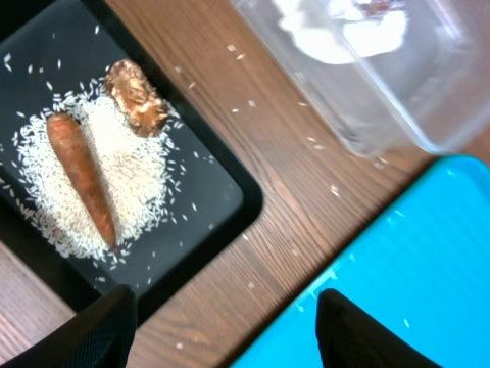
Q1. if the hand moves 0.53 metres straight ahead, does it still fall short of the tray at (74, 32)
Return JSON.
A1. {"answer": false}

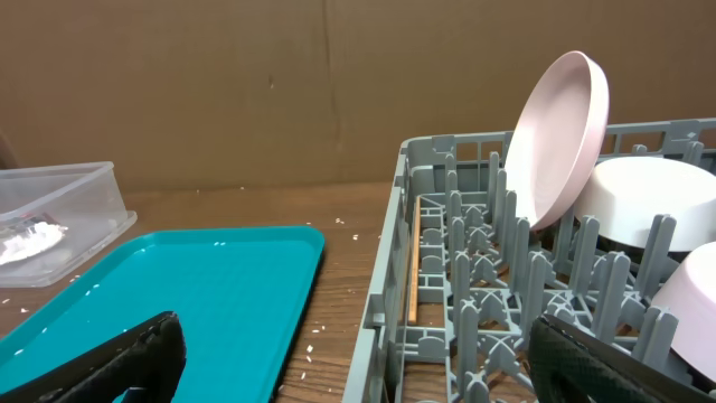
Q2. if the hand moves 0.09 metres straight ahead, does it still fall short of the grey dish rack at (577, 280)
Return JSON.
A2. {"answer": true}

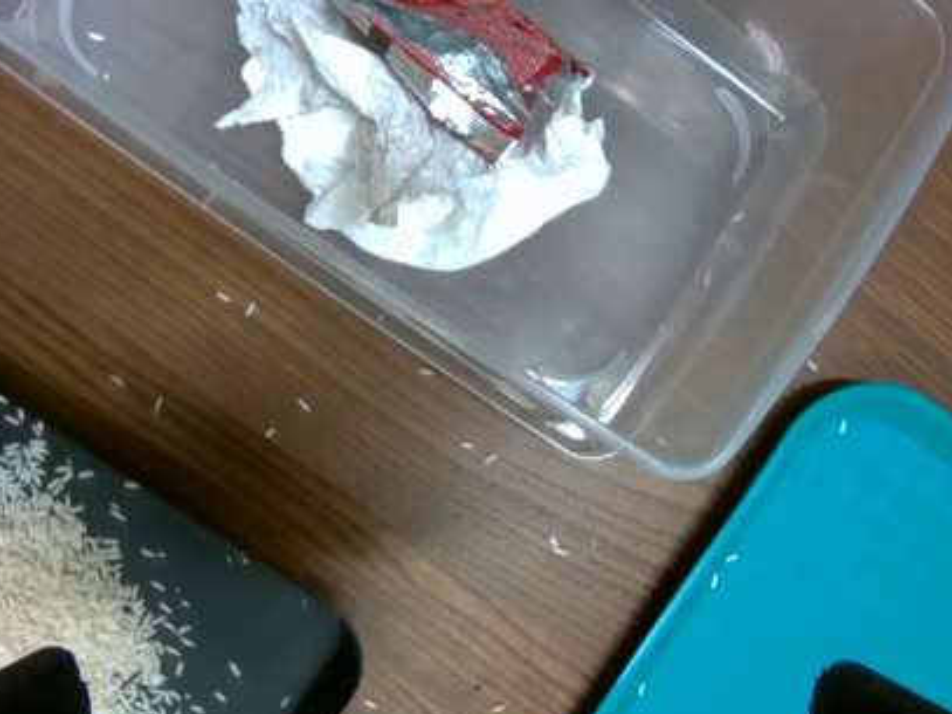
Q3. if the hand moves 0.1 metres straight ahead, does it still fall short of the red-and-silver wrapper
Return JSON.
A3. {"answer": true}

